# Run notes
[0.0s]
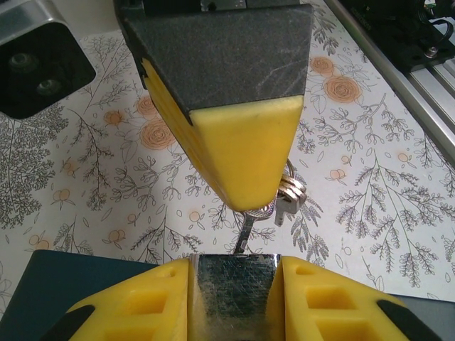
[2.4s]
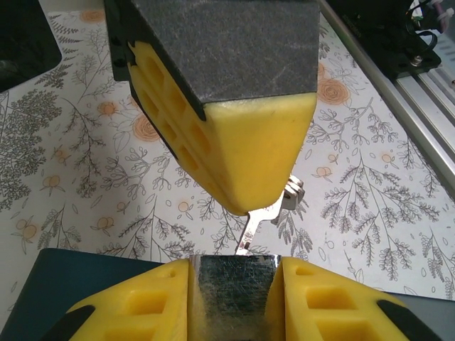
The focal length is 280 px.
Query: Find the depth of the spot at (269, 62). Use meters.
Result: Depth: 0.076 metres.
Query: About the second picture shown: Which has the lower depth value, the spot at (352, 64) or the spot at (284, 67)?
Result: The spot at (284, 67) is in front.
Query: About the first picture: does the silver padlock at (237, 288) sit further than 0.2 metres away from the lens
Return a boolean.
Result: False
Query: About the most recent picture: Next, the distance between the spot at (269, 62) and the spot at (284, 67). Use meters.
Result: Somewhere around 0.005 metres.
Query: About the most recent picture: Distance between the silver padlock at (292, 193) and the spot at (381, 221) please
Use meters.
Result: Best guess: 0.183 metres.
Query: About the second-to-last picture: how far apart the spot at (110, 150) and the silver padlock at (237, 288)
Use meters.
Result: I'd say 0.233 metres.
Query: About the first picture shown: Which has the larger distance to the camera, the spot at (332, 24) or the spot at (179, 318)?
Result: the spot at (332, 24)
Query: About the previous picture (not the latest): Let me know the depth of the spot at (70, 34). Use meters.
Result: That's 0.102 metres.
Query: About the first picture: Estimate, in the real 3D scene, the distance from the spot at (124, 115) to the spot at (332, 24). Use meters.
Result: It's about 0.285 metres.
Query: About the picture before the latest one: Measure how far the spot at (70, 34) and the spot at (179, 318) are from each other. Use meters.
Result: Around 0.105 metres, point to point.
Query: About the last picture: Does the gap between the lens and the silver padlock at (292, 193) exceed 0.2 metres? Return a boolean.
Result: False
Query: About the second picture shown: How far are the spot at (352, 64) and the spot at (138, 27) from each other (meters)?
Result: I'd say 0.328 metres.
